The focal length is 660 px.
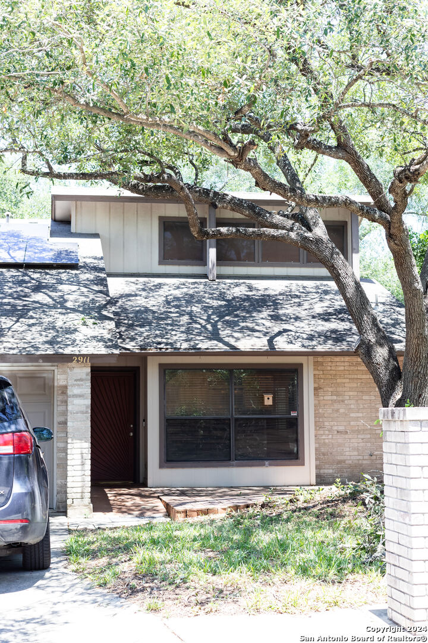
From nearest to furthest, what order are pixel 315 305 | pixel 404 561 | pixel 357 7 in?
pixel 404 561, pixel 357 7, pixel 315 305

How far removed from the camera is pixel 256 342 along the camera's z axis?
40.0ft

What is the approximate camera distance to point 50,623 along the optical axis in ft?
16.4

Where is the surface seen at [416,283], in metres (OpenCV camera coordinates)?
(2.74, -0.51, 8.92)

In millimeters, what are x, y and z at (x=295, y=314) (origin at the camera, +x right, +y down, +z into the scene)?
(1664, -151, 13445)

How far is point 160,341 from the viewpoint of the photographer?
38.9 feet

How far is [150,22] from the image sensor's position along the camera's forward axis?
776cm

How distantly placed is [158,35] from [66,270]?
5.75m

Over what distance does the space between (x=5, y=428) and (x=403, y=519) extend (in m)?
3.34

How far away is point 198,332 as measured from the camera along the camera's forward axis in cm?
1231

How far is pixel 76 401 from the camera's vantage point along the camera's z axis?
10047 millimetres

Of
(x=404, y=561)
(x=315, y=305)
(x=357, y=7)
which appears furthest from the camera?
(x=315, y=305)

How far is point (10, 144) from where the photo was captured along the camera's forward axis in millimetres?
11188

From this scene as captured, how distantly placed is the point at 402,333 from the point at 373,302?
1551mm

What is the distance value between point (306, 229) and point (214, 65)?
10.5 ft

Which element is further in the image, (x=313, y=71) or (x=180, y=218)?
(x=180, y=218)

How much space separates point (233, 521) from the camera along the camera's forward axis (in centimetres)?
876

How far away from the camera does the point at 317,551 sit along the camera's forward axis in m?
6.56

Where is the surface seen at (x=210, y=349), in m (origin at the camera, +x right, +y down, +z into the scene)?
(-0.07, 0.49, 11.79)

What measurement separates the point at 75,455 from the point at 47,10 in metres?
6.07

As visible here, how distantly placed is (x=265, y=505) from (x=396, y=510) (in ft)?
17.6

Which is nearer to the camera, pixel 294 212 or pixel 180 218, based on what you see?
pixel 294 212

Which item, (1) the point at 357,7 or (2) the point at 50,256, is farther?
(2) the point at 50,256
